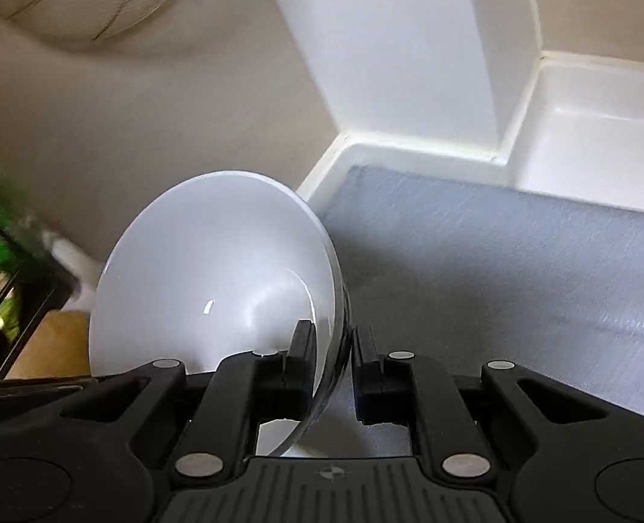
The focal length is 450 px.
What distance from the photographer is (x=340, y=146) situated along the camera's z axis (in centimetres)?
40.7

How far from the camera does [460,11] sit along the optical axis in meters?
0.26

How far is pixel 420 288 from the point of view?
340 millimetres

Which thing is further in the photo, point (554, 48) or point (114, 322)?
point (554, 48)

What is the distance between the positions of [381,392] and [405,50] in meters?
0.28

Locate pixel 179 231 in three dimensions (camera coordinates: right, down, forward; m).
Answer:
(-0.059, -0.012, 0.179)

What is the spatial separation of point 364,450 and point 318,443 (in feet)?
0.11

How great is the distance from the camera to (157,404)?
75 mm

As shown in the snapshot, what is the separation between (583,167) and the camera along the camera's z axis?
352 millimetres

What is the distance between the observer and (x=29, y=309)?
1.579 feet

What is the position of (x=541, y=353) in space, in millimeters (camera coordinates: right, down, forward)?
(146, 63, 273)

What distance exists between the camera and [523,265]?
31.6 centimetres

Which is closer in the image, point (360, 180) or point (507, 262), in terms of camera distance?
point (507, 262)

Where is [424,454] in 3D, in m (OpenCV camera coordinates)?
(0.015, 0.030, 0.063)

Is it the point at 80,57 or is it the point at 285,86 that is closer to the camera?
the point at 80,57

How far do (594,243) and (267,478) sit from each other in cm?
32.2

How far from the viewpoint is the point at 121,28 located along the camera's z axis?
0.22 metres

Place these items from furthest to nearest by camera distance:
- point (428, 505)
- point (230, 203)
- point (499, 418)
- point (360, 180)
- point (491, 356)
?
point (360, 180)
point (491, 356)
point (230, 203)
point (499, 418)
point (428, 505)

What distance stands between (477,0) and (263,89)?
173 mm

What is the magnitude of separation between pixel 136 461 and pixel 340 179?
14.51 inches

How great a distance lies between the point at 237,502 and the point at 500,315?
0.29m

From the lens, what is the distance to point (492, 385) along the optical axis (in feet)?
0.27

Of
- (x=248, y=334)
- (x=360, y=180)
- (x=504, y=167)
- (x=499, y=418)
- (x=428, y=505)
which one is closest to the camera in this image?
(x=428, y=505)
